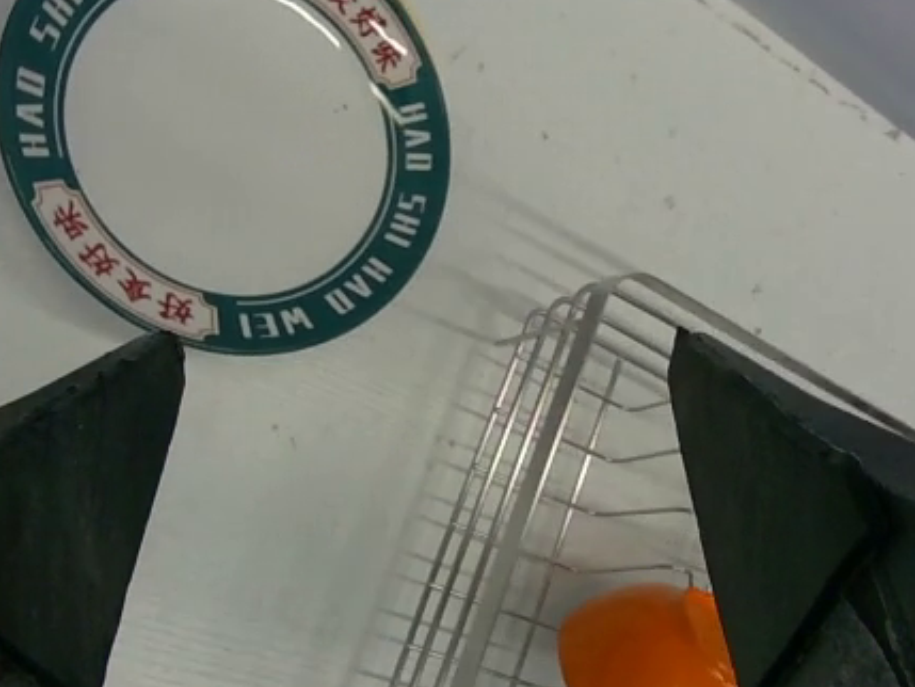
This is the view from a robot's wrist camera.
<question>from the fingertips, is the orange bowl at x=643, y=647 under 20 cm away
(A) No (B) Yes</question>
<answer>(A)</answer>
